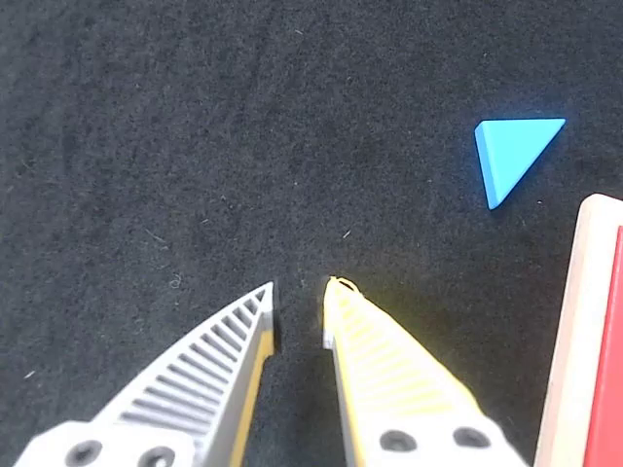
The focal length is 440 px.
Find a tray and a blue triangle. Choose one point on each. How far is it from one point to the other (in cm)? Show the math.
Tray: pixel (584, 322), depth ≈ 14.7 cm
Blue triangle: pixel (511, 157), depth ≈ 16.3 cm
Difference in the image plane ≈ 6.0 cm
Depth difference = 16.3 - 14.7 = 1.6 cm
Distance = √(difference in the image plane² + depth difference²) = √(6.0² + 1.6²) = 6.2 cm
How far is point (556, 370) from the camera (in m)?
0.147
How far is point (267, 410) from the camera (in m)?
0.145
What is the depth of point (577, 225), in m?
0.163
